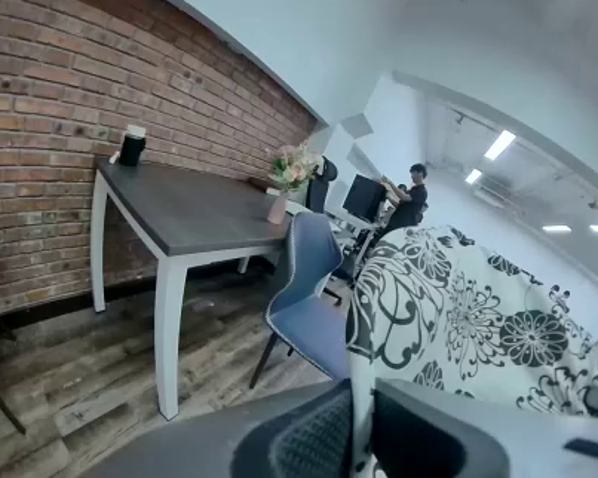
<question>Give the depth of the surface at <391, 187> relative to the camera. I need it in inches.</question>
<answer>91.2 in</answer>
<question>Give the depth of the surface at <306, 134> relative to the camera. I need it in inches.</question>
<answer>71.3 in</answer>
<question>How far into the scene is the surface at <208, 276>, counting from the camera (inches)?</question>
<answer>67.2 in</answer>
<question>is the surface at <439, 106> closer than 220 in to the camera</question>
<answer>yes</answer>
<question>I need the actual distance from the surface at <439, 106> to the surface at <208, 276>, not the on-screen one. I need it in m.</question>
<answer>3.995 m</answer>
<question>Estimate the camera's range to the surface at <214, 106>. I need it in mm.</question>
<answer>1137 mm</answer>
